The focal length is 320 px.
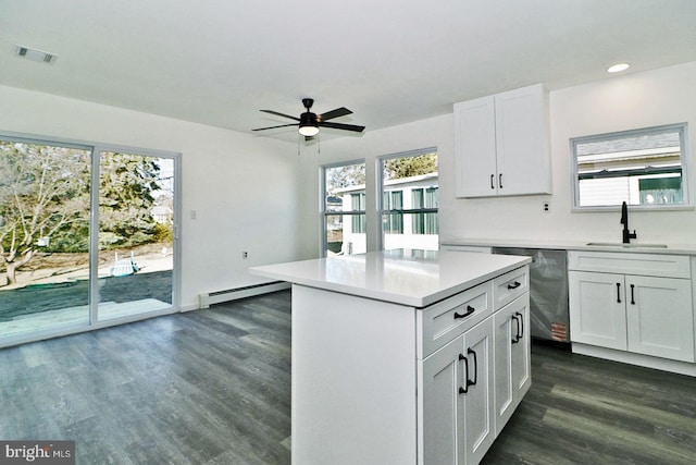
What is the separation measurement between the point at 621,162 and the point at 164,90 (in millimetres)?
4591

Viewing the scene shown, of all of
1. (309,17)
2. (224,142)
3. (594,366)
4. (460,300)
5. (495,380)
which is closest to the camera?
(460,300)

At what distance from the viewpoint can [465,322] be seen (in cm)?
134

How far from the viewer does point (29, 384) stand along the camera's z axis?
93.7 inches

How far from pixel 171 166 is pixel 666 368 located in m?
5.50

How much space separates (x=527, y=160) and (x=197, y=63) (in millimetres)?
3240

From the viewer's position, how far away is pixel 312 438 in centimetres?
140

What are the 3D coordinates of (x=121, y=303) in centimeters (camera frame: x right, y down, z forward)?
(-272, 85, 390)

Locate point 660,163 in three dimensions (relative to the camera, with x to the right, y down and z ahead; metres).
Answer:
(2.85, -0.62, 2.95)

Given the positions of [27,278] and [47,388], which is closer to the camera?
[47,388]

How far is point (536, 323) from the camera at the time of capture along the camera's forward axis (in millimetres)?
3016

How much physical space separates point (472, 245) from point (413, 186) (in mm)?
1505

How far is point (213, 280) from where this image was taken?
467 cm

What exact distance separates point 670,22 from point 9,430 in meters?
4.89

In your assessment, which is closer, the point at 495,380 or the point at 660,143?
the point at 495,380

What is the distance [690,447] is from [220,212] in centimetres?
498

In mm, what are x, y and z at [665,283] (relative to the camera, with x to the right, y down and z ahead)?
(2404, 388, 2459)

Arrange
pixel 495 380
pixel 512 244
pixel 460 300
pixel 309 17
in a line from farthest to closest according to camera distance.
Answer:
pixel 512 244 > pixel 309 17 > pixel 495 380 > pixel 460 300

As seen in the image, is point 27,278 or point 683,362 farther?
point 27,278

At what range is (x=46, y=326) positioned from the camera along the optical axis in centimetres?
340

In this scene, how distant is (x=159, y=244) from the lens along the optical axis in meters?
4.18

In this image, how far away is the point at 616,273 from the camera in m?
2.65

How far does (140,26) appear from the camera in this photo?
223 centimetres
